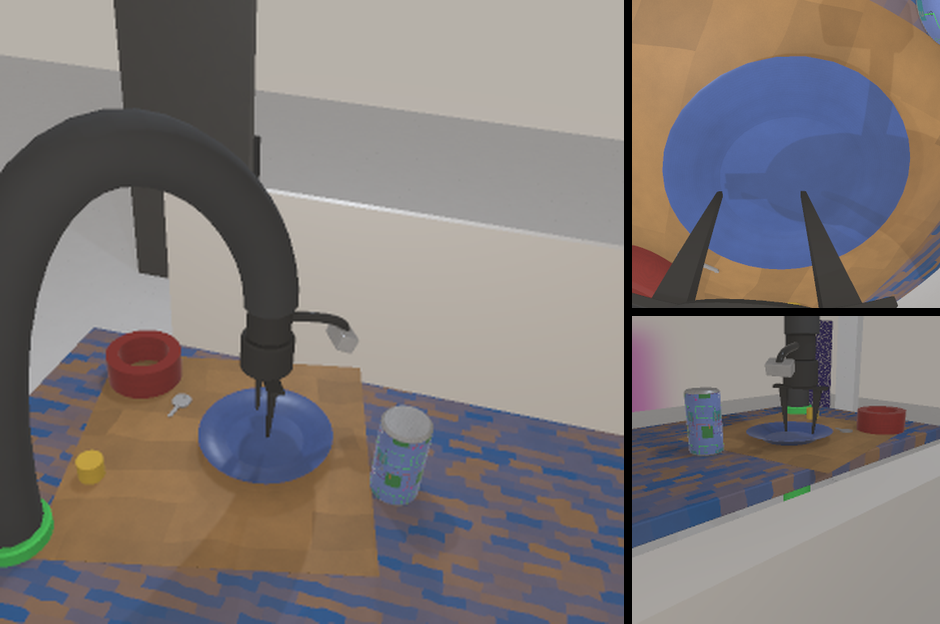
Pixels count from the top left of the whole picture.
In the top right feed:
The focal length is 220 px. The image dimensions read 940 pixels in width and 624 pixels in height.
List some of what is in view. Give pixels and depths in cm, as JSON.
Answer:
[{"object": "plate", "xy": [783, 153], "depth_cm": 16.1}]

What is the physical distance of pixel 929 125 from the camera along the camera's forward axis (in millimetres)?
165

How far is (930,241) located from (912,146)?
172 millimetres

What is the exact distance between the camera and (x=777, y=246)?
199mm

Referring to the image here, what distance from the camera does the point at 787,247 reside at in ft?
0.66

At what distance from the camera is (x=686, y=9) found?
4.42 inches

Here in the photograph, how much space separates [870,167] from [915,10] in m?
0.13

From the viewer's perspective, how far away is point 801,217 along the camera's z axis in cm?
19.2

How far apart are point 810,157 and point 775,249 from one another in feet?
0.33

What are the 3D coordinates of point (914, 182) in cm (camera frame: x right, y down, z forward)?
(12.5, 2.8, 19.2)

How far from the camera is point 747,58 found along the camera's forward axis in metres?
0.13

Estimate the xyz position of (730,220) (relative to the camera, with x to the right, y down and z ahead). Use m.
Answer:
(-0.047, 0.057, 0.183)

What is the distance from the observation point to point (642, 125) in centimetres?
14.5

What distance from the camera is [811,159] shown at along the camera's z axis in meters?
0.17
